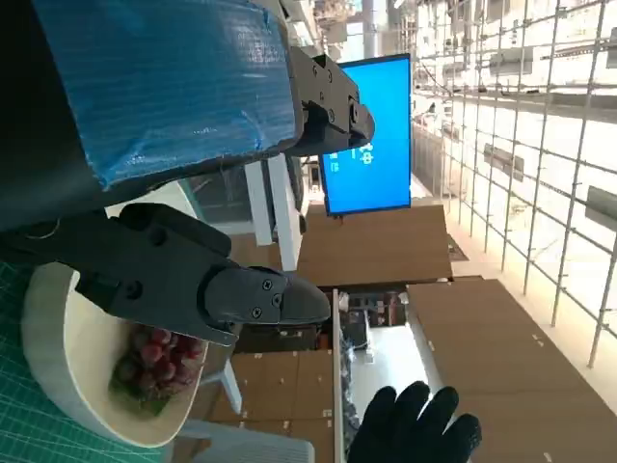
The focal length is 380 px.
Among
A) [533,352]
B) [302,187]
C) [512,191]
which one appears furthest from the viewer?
[512,191]

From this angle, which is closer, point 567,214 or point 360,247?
point 567,214

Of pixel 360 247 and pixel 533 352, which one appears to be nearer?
pixel 533 352

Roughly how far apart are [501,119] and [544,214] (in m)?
1.228

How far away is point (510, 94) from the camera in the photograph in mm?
3794

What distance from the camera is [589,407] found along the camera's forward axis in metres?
2.072

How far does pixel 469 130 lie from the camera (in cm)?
450.0

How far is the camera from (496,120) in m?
4.091

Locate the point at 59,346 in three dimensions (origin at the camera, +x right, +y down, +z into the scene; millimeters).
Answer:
(-153, 70, 231)

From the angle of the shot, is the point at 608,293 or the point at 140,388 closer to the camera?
the point at 140,388

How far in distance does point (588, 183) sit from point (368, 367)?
7.452ft

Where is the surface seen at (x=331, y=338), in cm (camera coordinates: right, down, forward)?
(20.3, 87.9, 319.8)

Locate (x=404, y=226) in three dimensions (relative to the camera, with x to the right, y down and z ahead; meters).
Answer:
(1.136, -0.092, 4.420)

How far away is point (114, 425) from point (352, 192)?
4.494ft

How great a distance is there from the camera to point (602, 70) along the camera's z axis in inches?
109.08

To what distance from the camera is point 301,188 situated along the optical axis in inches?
63.86

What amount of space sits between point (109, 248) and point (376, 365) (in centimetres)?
310.4

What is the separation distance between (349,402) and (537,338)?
4.576 feet

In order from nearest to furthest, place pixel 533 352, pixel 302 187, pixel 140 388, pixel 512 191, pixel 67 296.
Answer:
pixel 67 296 → pixel 140 388 → pixel 302 187 → pixel 533 352 → pixel 512 191

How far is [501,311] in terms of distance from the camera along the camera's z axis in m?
2.969

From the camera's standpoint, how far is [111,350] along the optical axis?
341mm

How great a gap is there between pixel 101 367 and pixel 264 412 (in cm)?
221.7

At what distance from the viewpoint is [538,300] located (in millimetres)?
3424
